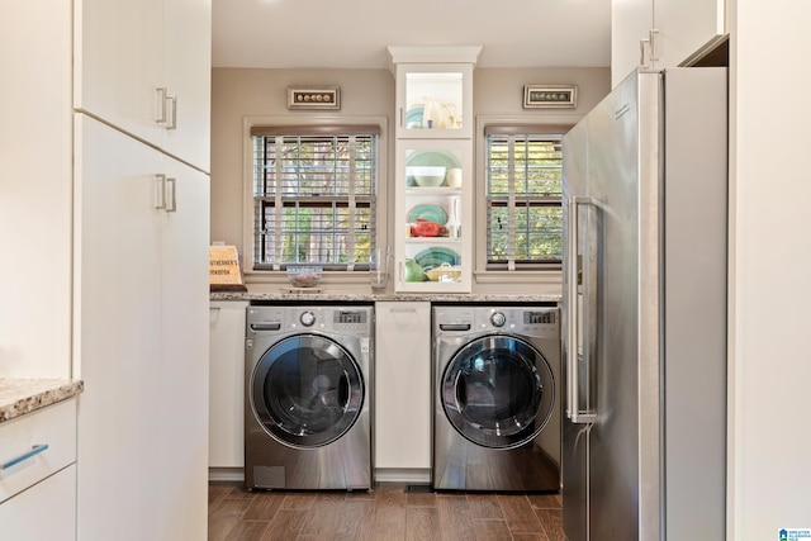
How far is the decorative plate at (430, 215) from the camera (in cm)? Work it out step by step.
Edges: (408, 213), (447, 216)
True size: about 24.1 cm
Size in pixels = sqrt((447 - 408)^2 + (216 - 213)^2) = 39 px
Focal length: about 570 px
Depth = focal length * true size / size in pixels = 570 * 24.1 / 39 = 352.2 cm
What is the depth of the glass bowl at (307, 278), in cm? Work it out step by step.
Edges: (287, 276), (321, 276)
True size: about 21.7 cm
Size in pixels = 321 - 287 = 34 px
Depth = focal length * true size / size in pixels = 570 * 21.7 / 34 = 363.8 cm
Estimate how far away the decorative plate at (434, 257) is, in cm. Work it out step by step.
Edges: (415, 260), (458, 254)
True size: about 26.3 cm
Size in pixels = sqrt((458 - 415)^2 + (260 - 254)^2) = 43 px
Depth = focal length * true size / size in pixels = 570 * 26.3 / 43 = 348.6 cm
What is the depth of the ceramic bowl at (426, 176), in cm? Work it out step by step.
Edges: (406, 176), (445, 176)
True size: about 23.2 cm
Size in pixels = 445 - 406 = 39 px
Depth = focal length * true size / size in pixels = 570 * 23.2 / 39 = 339.1 cm
